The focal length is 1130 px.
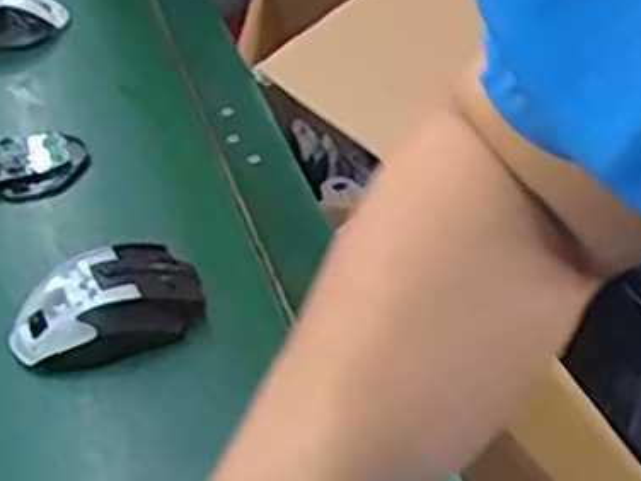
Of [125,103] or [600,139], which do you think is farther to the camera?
[125,103]

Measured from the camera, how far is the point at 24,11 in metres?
0.983

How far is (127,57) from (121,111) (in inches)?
4.93

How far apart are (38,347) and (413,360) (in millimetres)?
434

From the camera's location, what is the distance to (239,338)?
2.305 feet

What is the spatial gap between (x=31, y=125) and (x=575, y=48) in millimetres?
660

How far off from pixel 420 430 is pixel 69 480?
0.371 meters

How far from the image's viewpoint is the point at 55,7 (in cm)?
100.5

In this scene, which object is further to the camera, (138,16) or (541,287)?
(138,16)

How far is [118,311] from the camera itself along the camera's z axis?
0.672 meters

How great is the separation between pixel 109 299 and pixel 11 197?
17.9 cm

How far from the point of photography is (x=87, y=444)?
0.634m

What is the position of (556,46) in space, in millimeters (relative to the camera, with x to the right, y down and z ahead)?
(56, -46, 266)

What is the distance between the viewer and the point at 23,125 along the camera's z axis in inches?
33.80

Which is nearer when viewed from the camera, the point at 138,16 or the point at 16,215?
the point at 16,215

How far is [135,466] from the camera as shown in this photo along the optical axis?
623mm

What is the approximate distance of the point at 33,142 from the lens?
0.843 metres

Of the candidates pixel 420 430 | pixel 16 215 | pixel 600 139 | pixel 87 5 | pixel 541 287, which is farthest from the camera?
pixel 87 5

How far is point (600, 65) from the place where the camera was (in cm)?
25.6

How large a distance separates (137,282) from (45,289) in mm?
55

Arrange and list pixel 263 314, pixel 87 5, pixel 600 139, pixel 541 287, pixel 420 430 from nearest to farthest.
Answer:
pixel 600 139 < pixel 420 430 < pixel 541 287 < pixel 263 314 < pixel 87 5

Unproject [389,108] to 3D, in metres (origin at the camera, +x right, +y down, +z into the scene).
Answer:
(0.053, -0.101, 0.862)

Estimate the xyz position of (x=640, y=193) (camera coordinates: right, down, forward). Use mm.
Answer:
(74, -11, 260)
